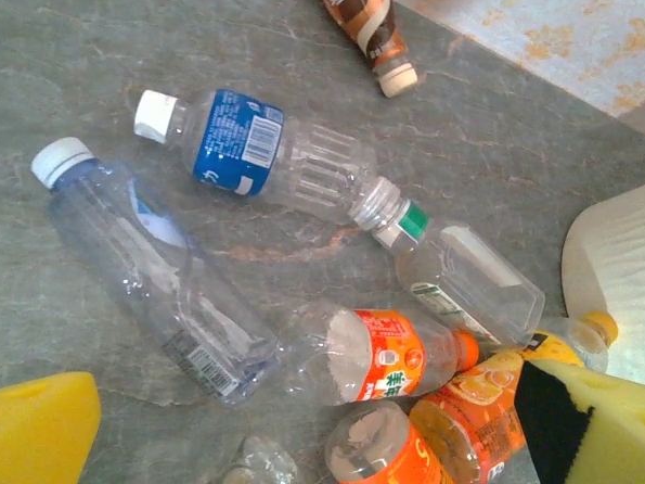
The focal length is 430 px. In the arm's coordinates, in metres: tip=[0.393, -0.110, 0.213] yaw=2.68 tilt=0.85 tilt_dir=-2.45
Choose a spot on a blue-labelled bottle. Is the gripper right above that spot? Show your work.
Blue-labelled bottle: at (106, 215)
Going straight down, the gripper lands at: (189, 370)
Offset right in the picture ≈ -0.051 m
Offset up in the picture ≈ 0.082 m
Picture right, in the arm's axes = (cos(yaw), sin(yaw)) = (cos(2.68), sin(2.68)) = (-0.895, 0.445)
Picture up, in the arm's axes = (-sin(yaw), cos(yaw)) = (-0.445, -0.895)
Move = offset right * picture right + offset up * picture up = -0.051 * (-0.895, 0.445) + 0.082 * (-0.445, -0.895) = (0.009, -0.096) m
Target = tip + move = (0.393, -0.110) + (0.009, -0.096) = (0.402, -0.206) m
Length of the move = sqrt(0.009^2 + (-0.096)^2) = 0.096 m
Lined up (within 0.02 m)? 0.096 >= 0.02, so no
